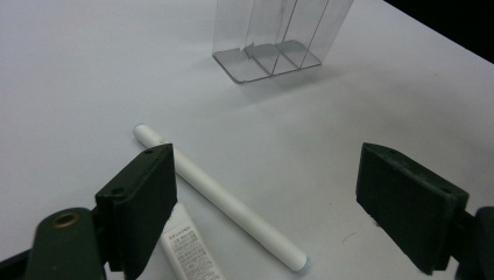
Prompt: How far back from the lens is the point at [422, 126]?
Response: Looking through the camera, the point at [422, 126] is about 26.9 centimetres away.

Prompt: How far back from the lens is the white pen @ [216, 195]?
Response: Looking through the camera, the white pen @ [216, 195] is about 16.1 centimetres away.

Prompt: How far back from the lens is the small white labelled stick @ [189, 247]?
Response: Looking through the camera, the small white labelled stick @ [189, 247] is about 12.6 centimetres away.

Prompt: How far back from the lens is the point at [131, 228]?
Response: Looking through the camera, the point at [131, 228] is about 6.4 centimetres away.

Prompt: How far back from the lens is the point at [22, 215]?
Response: Looking through the camera, the point at [22, 215] is about 13.8 centimetres away.

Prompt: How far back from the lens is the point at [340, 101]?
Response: Looking through the camera, the point at [340, 101] is about 26.9 centimetres away.

